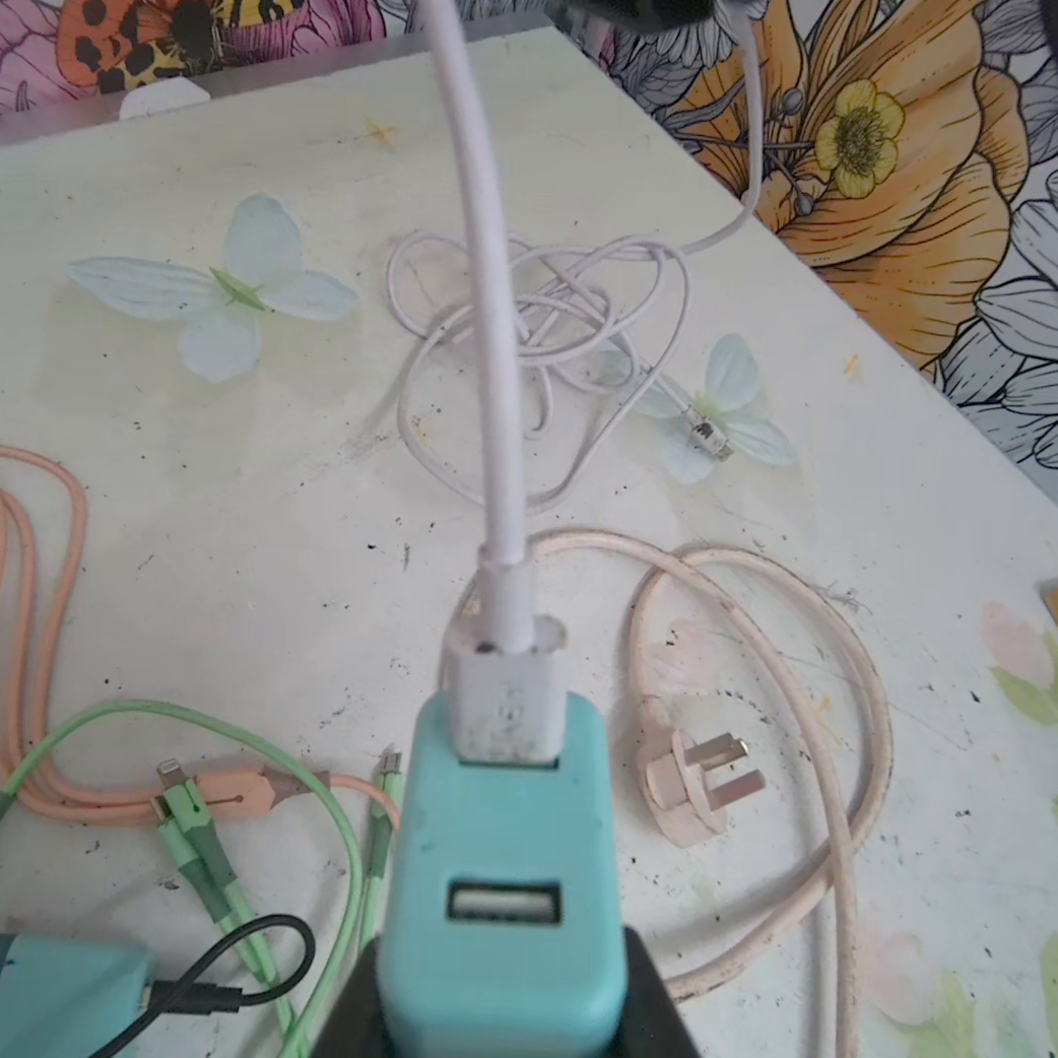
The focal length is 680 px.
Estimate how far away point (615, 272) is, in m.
0.40
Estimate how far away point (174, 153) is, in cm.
33.9
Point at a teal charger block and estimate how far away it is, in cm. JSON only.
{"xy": [501, 971], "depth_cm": 6.8}
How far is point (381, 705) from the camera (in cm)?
24.9
